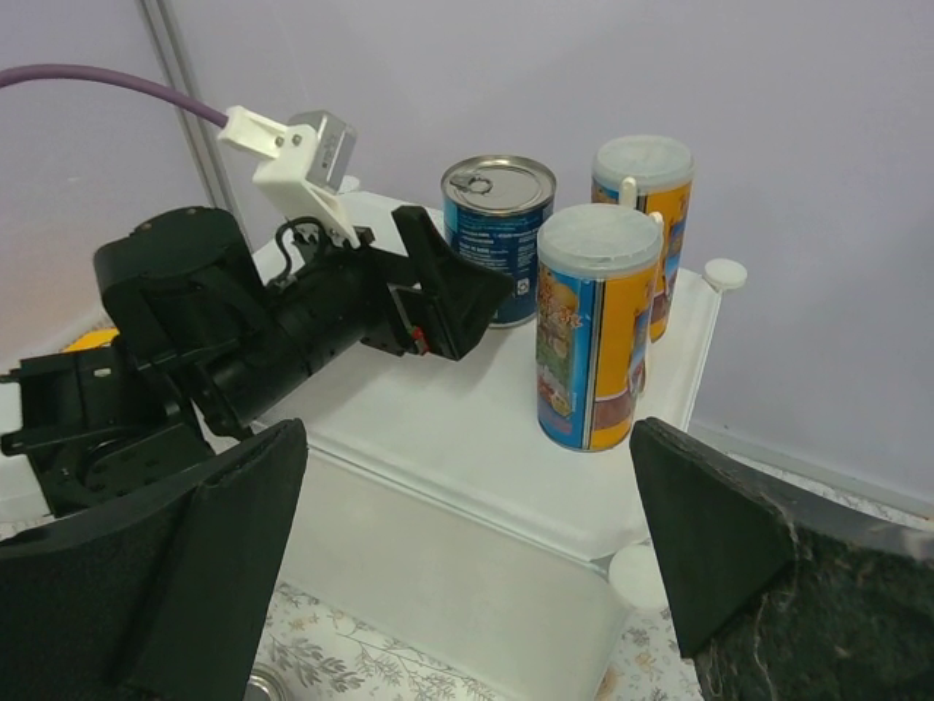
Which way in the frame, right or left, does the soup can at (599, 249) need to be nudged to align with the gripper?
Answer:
Left.
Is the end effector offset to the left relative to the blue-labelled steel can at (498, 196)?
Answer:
Yes.
